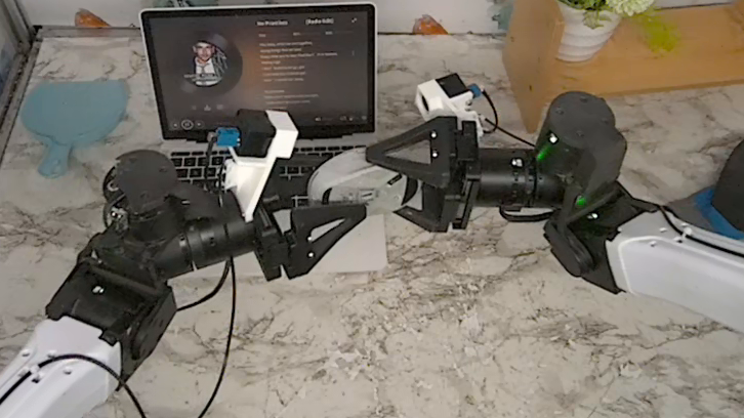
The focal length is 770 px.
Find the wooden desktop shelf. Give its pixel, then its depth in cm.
(642, 55), 109.4 cm
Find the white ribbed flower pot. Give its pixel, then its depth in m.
(576, 43), 1.055 m
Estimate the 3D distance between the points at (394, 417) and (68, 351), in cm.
43.7
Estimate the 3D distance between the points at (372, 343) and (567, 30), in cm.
46.8
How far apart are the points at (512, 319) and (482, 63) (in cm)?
42.8
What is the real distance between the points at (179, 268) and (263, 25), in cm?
42.2
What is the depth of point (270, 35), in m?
0.999
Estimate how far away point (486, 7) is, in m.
1.209
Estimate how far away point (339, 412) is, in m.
0.861
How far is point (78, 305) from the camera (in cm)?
59.2
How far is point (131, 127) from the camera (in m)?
1.118
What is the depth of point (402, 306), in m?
0.943
